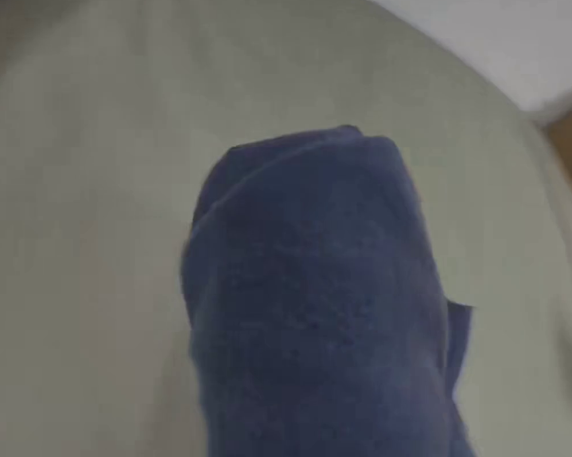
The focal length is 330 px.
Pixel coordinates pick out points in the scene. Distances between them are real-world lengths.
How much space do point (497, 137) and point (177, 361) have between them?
668mm

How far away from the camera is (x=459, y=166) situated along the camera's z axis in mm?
394

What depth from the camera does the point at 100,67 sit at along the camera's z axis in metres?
0.25

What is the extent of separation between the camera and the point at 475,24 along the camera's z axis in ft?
2.40

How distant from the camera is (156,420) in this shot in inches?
5.52

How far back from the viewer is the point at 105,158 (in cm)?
20.9

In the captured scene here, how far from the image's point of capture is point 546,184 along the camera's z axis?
585 mm

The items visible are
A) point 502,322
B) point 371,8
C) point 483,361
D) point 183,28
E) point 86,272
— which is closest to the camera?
point 86,272

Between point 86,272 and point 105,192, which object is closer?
point 86,272

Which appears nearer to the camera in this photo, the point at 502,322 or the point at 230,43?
the point at 502,322

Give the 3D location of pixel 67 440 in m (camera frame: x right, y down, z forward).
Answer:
(-0.117, 0.097, 0.118)

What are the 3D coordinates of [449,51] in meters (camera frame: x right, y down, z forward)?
(0.441, -0.541, 0.795)

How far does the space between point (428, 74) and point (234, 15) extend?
14.85 inches

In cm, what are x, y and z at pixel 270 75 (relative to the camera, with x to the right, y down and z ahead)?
(-2.0, -16.4, 32.9)

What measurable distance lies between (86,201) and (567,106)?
4.534ft

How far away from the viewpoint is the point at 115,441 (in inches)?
5.00

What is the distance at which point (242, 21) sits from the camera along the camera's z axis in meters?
0.38

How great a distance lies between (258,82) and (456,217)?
0.25 meters

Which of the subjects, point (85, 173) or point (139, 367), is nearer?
point (139, 367)

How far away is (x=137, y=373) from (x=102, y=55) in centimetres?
28.7

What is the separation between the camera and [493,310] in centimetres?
27.3

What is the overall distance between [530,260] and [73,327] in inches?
19.52

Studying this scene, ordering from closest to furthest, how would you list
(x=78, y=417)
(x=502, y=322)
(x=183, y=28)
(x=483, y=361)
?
(x=78, y=417)
(x=483, y=361)
(x=502, y=322)
(x=183, y=28)
